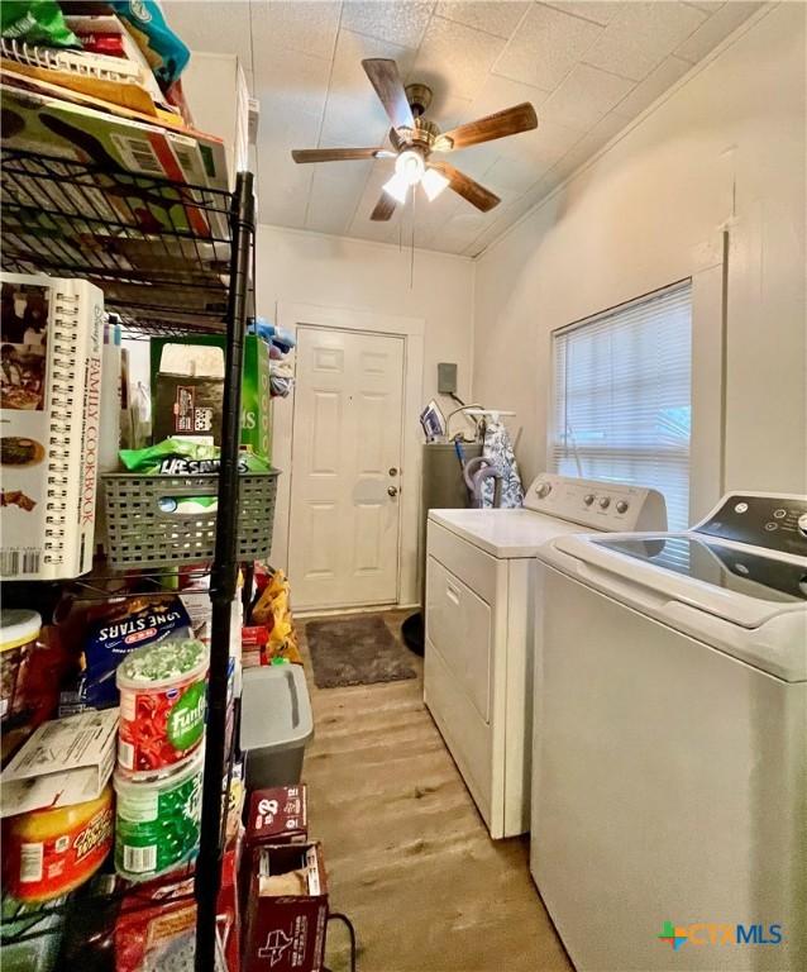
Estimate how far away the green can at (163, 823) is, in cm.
55.0
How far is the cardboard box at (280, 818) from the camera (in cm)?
102.9
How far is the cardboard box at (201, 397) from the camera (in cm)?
76.5
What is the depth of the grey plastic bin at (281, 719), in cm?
109.8
